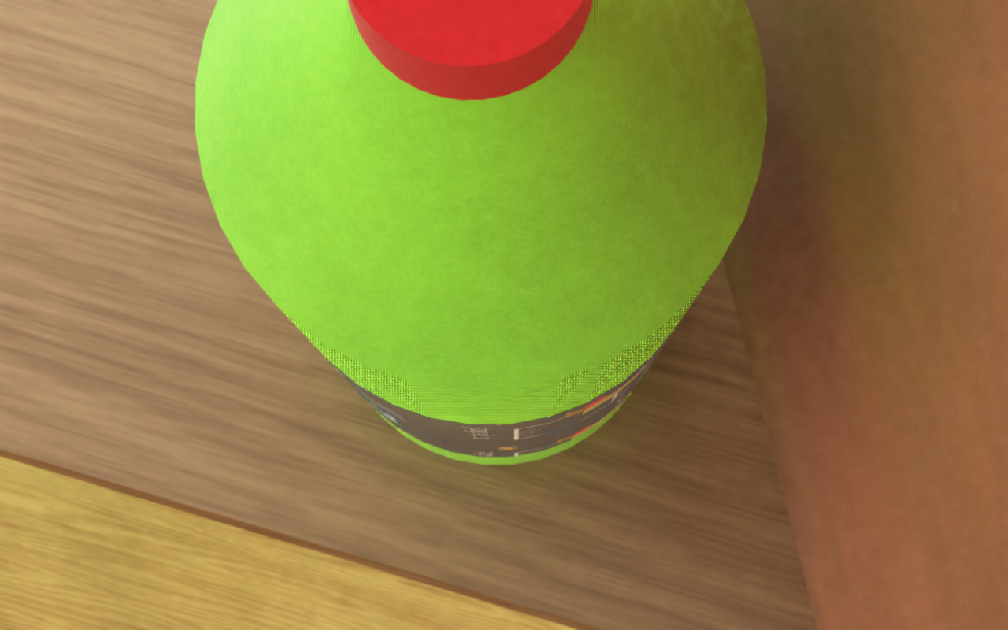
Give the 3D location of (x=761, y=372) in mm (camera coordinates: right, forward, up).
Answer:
(68, 502, -15)

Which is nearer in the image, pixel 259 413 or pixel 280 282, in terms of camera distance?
pixel 280 282

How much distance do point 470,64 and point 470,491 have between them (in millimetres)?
313

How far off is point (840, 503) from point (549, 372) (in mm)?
165

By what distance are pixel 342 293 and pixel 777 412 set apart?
23.7 centimetres

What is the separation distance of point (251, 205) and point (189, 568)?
0.950 m

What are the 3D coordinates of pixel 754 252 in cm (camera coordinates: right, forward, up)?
(6.2, 46.7, 1.5)

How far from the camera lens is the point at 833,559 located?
1.505 ft

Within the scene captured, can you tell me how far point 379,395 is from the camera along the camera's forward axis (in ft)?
1.177

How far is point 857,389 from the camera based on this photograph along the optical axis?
0.381m

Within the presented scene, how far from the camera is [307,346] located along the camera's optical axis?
0.522 metres

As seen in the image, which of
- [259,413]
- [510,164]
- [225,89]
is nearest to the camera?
[510,164]

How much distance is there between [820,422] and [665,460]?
3.59 inches

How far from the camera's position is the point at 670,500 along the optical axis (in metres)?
0.516

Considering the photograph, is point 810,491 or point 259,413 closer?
point 810,491

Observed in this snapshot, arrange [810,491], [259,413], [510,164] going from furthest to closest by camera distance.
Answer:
[259,413] > [810,491] > [510,164]

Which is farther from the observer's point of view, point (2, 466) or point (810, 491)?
point (2, 466)

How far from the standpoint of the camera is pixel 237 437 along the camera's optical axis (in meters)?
0.519

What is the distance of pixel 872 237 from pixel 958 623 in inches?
2.79

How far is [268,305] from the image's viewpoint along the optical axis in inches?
20.60

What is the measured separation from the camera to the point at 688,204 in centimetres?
27.4

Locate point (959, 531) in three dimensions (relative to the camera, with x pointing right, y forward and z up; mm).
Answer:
(77, 323, -37)

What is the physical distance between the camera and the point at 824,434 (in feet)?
1.411
